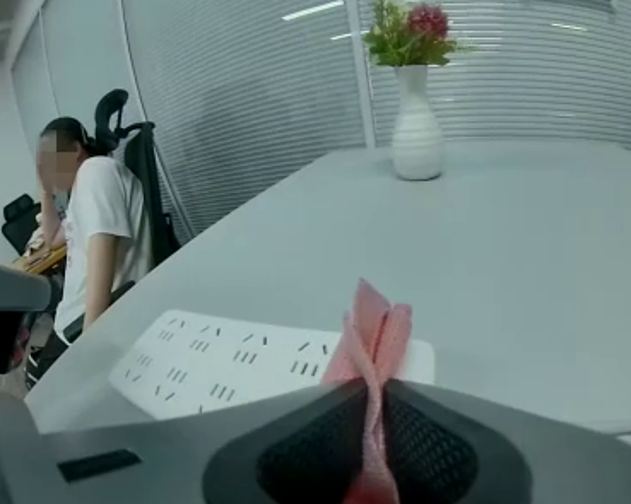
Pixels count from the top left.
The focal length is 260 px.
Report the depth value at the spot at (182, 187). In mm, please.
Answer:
Its depth is about 1405 millimetres.
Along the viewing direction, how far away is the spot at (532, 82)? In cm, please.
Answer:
Around 53.8 centimetres.
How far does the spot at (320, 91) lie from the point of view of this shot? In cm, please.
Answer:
It's about 86.1 centimetres away.
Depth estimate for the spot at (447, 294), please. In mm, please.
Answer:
Depth: 189 millimetres.
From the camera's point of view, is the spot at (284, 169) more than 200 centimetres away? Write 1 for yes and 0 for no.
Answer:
0
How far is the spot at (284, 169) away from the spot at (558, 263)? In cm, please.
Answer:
The distance is about 104.2 centimetres.
